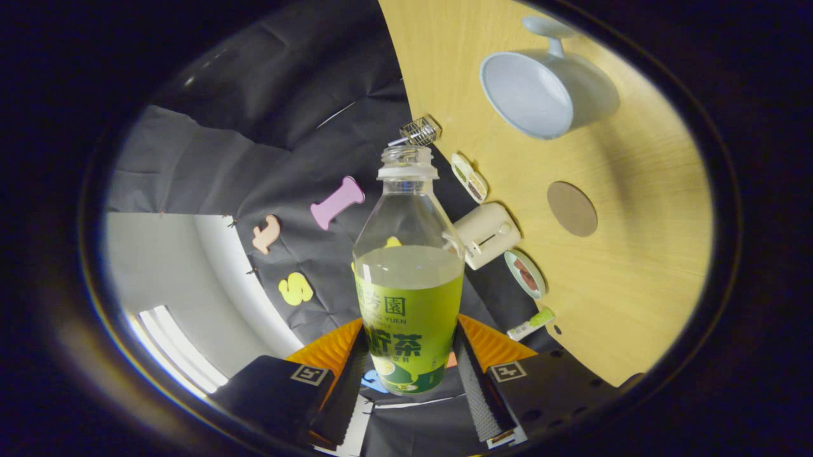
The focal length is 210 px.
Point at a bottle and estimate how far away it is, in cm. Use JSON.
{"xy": [408, 249], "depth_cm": 8.5}
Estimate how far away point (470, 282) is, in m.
0.780
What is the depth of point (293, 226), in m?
0.973
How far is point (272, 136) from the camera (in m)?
0.713
